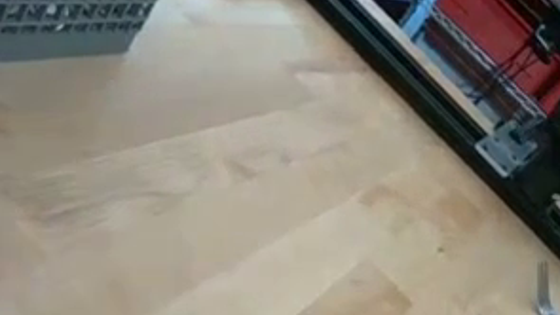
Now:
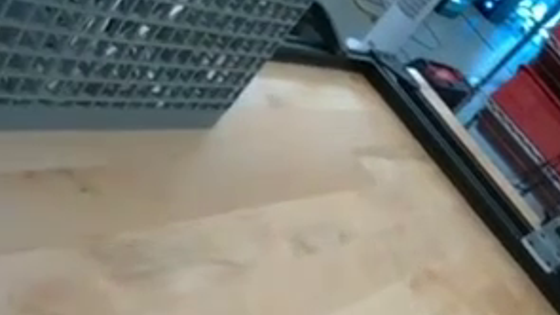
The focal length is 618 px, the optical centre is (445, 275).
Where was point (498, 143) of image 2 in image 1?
[447, 53]
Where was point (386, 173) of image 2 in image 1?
[325, 88]
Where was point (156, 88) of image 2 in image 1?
[50, 8]
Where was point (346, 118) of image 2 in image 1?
[276, 32]
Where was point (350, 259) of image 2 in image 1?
[294, 179]
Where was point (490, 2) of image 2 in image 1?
out of view
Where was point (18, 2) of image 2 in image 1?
out of view
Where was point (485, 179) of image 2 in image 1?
[431, 86]
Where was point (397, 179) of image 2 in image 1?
[338, 93]
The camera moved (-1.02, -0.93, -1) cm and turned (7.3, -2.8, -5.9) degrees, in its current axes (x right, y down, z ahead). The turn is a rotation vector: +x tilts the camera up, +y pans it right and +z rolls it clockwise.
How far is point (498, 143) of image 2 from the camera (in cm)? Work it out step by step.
Match in image 1: (447, 53)
Lens distortion: small
Without the rotation = (447, 53) rotated by (-7.3, 2.8, 5.9) degrees = (495, 141)
Shift in x = 495 - 498 = -3 px, too small to triangulate
Depth ≈ 259.2 cm
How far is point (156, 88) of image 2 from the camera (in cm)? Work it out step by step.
Match in image 1: (50, 8)
Lens distortion: too large to triangulate
Depth ≈ 37.7 cm
